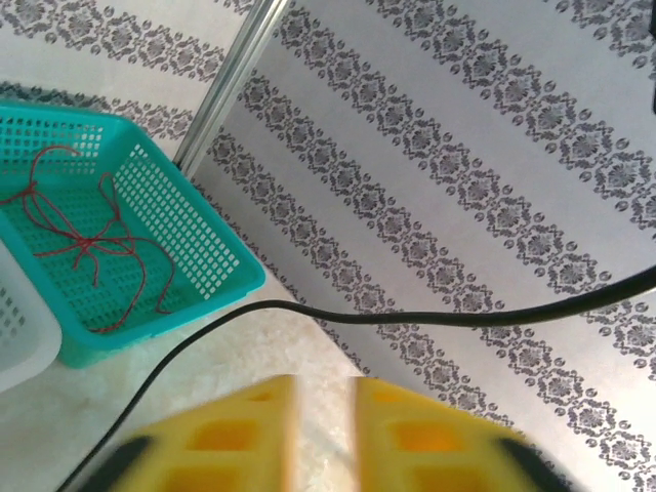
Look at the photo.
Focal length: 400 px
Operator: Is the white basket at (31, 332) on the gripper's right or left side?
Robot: Left
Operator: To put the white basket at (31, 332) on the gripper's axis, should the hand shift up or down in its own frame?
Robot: Down
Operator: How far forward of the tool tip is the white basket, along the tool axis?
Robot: 7.3 inches
